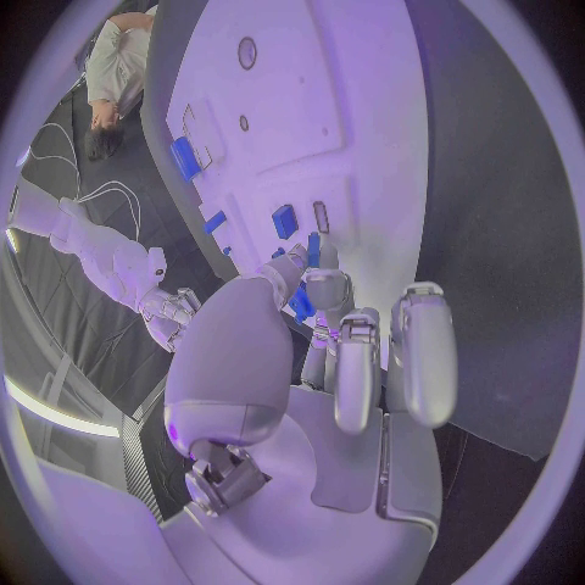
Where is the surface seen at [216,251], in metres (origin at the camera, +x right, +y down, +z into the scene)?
(-0.258, -0.112, 0.496)

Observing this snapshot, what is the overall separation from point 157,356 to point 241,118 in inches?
55.10

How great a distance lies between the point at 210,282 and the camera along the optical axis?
1332 mm

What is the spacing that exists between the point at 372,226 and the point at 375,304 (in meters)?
0.07

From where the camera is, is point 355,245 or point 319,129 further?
point 355,245

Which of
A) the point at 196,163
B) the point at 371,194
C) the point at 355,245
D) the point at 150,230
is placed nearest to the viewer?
the point at 371,194

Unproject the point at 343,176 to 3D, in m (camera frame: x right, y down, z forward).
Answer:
(0.033, -0.067, 0.102)

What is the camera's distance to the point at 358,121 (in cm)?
7.4

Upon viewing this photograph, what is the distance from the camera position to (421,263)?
0.10m

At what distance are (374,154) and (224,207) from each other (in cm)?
22.3

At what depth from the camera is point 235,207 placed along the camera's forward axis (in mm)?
226

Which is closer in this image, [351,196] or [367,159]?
[367,159]

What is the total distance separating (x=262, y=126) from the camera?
0.11m

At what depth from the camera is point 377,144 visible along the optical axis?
7.7cm

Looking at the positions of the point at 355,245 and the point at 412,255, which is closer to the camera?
the point at 412,255

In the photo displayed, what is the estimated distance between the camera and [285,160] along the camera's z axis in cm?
11.9

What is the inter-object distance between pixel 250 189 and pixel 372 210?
145mm

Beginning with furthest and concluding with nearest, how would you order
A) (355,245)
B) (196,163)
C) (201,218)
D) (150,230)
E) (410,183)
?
(150,230), (201,218), (196,163), (355,245), (410,183)

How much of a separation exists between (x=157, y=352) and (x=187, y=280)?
505mm

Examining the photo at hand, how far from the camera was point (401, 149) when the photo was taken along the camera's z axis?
6.9cm

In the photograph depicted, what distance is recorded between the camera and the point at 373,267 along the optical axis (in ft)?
0.44

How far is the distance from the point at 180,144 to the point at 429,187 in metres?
0.33

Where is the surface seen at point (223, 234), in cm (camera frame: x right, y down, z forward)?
(-14.1, -9.4, 29.9)
